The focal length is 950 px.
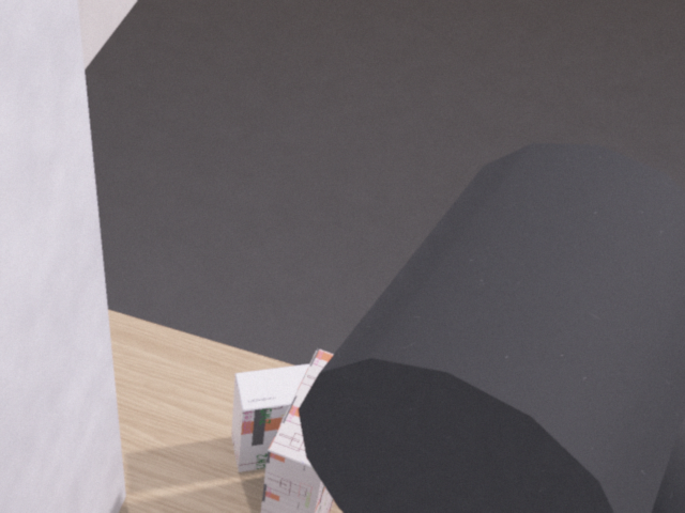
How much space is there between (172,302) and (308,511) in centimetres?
127.6

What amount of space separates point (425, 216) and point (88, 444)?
1.568 meters

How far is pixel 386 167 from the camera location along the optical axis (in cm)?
223.1

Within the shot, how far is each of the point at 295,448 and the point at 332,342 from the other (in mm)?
1246

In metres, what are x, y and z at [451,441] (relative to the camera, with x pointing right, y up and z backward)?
(0.026, -0.045, -0.229)

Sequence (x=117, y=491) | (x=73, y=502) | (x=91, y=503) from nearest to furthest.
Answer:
(x=73, y=502), (x=91, y=503), (x=117, y=491)

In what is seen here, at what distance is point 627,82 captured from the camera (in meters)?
2.586

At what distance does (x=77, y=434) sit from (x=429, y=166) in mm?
1732

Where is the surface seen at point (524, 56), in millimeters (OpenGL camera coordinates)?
(502, 552, -2616)

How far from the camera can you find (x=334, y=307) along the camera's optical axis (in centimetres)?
191.9

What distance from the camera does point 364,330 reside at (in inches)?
9.63

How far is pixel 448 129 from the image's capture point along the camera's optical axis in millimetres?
2355

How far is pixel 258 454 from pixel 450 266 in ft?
1.809

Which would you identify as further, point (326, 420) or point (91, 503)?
point (91, 503)

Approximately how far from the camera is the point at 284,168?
218.7 cm

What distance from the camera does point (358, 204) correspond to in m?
2.133

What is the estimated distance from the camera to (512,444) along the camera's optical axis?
217 mm

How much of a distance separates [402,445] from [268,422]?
1.662ft

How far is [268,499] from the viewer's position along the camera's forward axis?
65.1 centimetres

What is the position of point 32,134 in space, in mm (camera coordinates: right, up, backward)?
(-136, 54, -418)

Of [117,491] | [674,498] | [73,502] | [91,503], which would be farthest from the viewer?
[117,491]

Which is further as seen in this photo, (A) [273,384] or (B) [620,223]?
(A) [273,384]
